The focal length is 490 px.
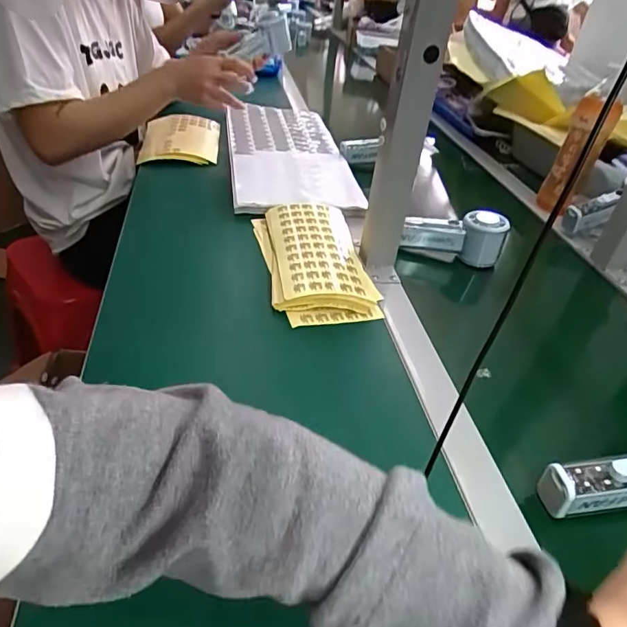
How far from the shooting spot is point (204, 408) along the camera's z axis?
234 mm

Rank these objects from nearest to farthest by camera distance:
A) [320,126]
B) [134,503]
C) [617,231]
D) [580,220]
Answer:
[134,503], [617,231], [580,220], [320,126]

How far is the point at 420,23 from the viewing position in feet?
1.403

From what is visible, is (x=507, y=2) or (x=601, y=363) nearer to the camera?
(x=601, y=363)

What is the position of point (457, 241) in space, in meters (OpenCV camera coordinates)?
(0.188, -0.094, 0.653)

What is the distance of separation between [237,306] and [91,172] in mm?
339

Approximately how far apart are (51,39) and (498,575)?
914 mm

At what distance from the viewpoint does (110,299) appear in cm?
90.9

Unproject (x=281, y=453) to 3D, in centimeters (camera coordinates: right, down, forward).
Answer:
(-1.5, 6.4, 22.4)

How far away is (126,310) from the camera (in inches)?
36.05

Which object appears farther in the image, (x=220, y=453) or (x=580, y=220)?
(x=580, y=220)

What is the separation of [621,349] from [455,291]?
10.01 inches

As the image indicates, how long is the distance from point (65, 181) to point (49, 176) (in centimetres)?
2.9

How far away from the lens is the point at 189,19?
124.1cm

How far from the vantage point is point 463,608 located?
0.207m

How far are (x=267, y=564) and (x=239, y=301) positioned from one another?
639 millimetres

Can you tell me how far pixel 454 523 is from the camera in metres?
0.233

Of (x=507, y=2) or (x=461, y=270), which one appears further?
(x=507, y=2)

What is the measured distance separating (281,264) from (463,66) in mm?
860

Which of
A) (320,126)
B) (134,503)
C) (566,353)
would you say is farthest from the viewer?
(320,126)

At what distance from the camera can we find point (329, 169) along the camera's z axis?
0.882 metres

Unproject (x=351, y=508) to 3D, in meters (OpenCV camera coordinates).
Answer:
(0.017, 0.087, 0.218)

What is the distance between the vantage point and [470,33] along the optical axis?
3.426 ft
